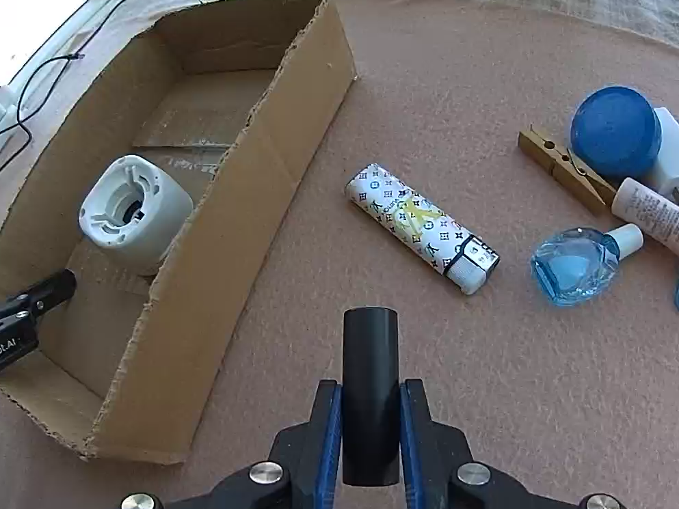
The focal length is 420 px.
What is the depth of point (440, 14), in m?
0.266
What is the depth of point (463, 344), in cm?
17.2
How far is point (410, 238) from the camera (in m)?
0.186
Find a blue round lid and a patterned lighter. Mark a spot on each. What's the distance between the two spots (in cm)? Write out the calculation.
Blue round lid: pixel (615, 134), depth ≈ 16.9 cm
Patterned lighter: pixel (407, 214), depth ≈ 19.0 cm
Offset in the image plane ≈ 10.9 cm
Depth offset = 19.0 − 16.9 = 2.1 cm
Straight-line distance = √(offset in the image plane² + depth offset²) = √(10.9² + 2.1²) = 11.1 cm
